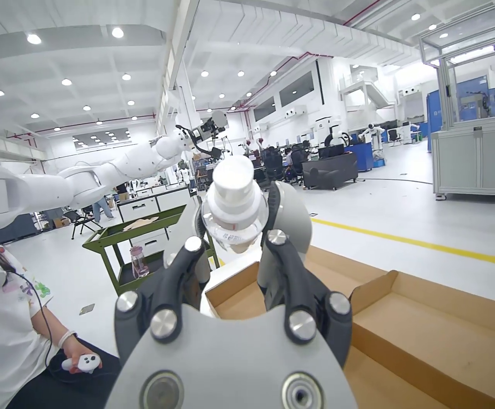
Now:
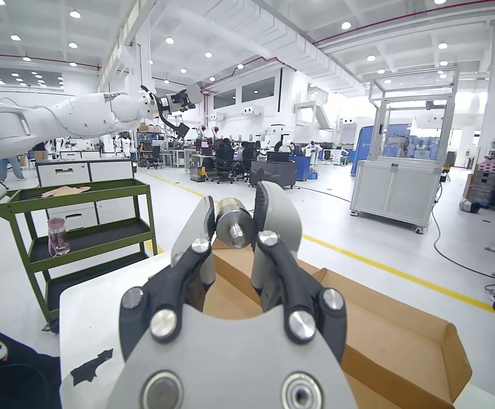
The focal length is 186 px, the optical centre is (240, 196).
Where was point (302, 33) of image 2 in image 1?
[330, 19]
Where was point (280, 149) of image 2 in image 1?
[331, 143]
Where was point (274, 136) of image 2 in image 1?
[322, 131]
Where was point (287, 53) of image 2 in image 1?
[319, 43]
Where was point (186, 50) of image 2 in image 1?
[221, 76]
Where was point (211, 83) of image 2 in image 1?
[248, 98]
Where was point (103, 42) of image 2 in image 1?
[153, 93]
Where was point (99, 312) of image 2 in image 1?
hidden
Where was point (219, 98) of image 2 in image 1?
[259, 110]
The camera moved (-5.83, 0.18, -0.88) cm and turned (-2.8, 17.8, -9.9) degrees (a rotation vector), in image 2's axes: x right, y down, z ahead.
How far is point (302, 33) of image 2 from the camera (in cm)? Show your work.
Same point in image 1: (330, 19)
Lens distortion: too large to triangulate
Depth by eye ~ 387.2 cm
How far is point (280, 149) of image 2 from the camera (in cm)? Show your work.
Same point in image 1: (331, 143)
Lens distortion: small
Corrected for the turn = (331, 143) rotated by (2.8, -17.8, 9.9) degrees = (275, 149)
Parallax in x = 275 - 280 = -5 px, too small to triangulate
Depth by eye ~ 409.1 cm
